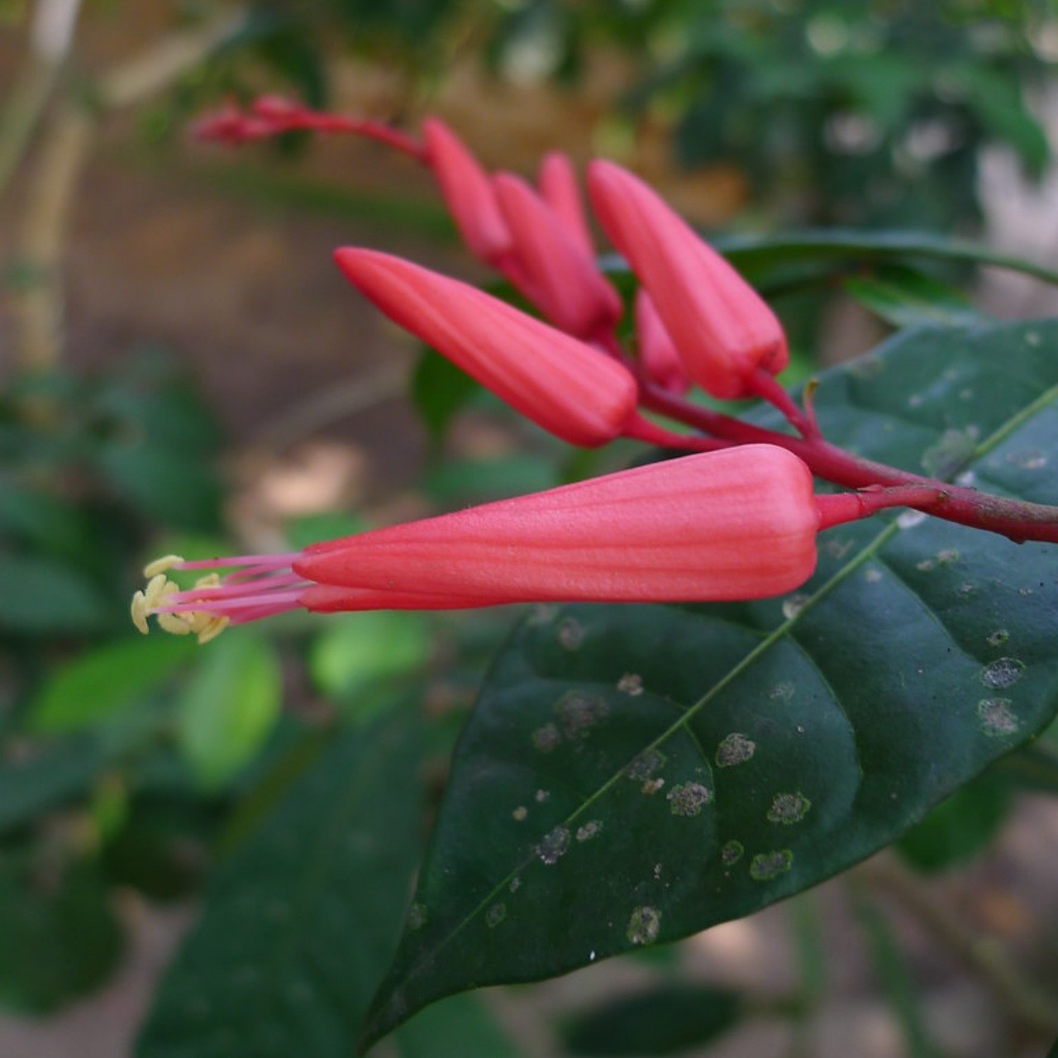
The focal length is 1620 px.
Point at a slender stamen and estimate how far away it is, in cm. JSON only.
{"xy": [217, 593], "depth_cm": 10.0}
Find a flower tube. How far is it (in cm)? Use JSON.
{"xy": [540, 550], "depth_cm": 8.8}
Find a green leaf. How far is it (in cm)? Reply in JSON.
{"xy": [229, 707], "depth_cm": 20.3}
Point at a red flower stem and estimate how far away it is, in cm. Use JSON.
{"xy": [301, 121], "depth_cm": 13.2}
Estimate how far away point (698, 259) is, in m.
0.104
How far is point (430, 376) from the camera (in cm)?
15.1
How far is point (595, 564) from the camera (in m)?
0.087
